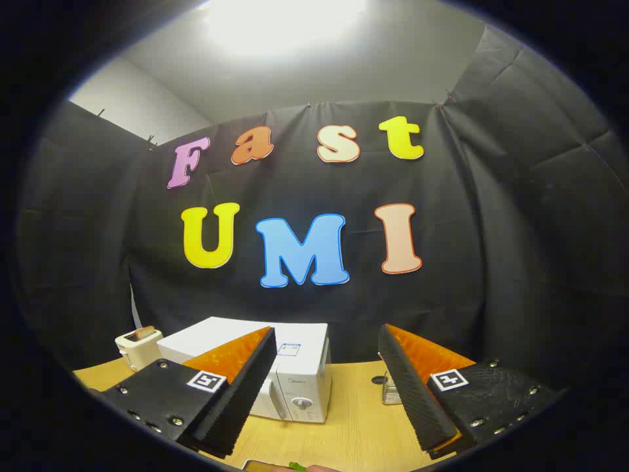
What depth does the camera see the white microwave @ (292, 373) at?
[A] 22.9 inches
[B] 12.4 inches
-> [B] 12.4 inches
What depth does the camera see the surface at (429, 137) at?
[A] 30.5 inches
[B] 50.5 inches
-> [A] 30.5 inches
What depth does the camera see the surface at (338, 88) at?
[A] 99.1 inches
[B] 28.7 inches
[C] 43.3 inches
[D] 65.6 inches
-> [D] 65.6 inches
What depth does the camera see the surface at (508, 305) at?
[A] 30.1 inches
[B] 11.4 inches
[C] 48.9 inches
[D] 18.6 inches
-> [D] 18.6 inches
What depth does the camera see the surface at (183, 109) at?
[A] 121.8 inches
[B] 231.3 inches
[C] 64.2 inches
-> [C] 64.2 inches
What depth does the camera see the surface at (252, 107) at?
[A] 47.0 inches
[B] 76.7 inches
-> [B] 76.7 inches
